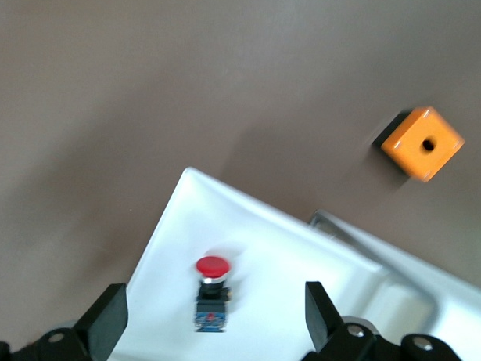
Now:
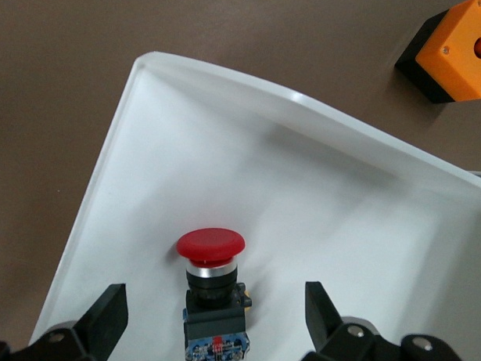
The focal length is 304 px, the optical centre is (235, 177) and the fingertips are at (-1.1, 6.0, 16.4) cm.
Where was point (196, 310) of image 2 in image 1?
[202, 298]
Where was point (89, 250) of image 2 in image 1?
[152, 260]
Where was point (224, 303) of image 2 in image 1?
[216, 297]
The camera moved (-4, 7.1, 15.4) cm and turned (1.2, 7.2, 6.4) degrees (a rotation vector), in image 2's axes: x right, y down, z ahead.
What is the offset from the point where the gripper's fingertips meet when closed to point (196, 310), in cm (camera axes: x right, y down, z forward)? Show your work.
In image 1: (202, 298)
Lens distortion: small
Corrected for the turn = (202, 298) rotated by (-1.2, -7.2, -6.4) degrees = (177, 313)
Shift in x = 177 − 196 = -19 px
Pixels from centre = 177 − 235 = -58 px
Depth = (focal length × move right − pixels from centre × move ahead) / shift = (304 × (-4) − (-58) × 15.4) / (-19) = (-1216 − (-893.2)) / (-19) = -322.8 / (-19) = 17.0 cm
Right of the camera = (x − centre x) × depth / focal length = (196 − 235) × 17.0 / 304 = -2.2 cm
Down from the camera = (y − centre y) × depth / focal length = (310 − 177) × 17.0 / 304 = 7.4 cm
Offset = (right, down, depth) − fingertips = (-2.2, 7.4, 17.0) − (-1.1, 6.0, 16.4) = (-1.1, 1.4, 0.6) cm
Between the fingers? maybe
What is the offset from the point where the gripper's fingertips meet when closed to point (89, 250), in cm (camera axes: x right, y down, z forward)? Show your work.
In image 1: (152, 260)
Lens distortion: small
Corrected for the turn = (152, 260) rotated by (-1.2, -7.2, -6.4) degrees = (119, 282)
Shift in y = 282 − 250 = 32 px
Pixels from centre = 282 − 177 = 105 px
Depth = (focal length × move down − pixels from centre × move ahead) / shift = (304 × 7.1 − 105 × 15.4) / 32 = (2158.4 − 1617) / 32 = 541.4 / 32 = 16.9 cm
Right of the camera = (x − centre x) × depth / focal length = (89 − 235) × 16.9 / 304 = -8.1 cm
Down from the camera = (y − centre y) × depth / focal length = (250 − 177) × 16.9 / 304 = 4.1 cm
Offset = (right, down, depth) − fingertips = (-8.1, 4.1, 16.9) − (-1.1, 6.0, 16.4) = (-7.0, -1.9, 0.5) cm
Between the fingers? no
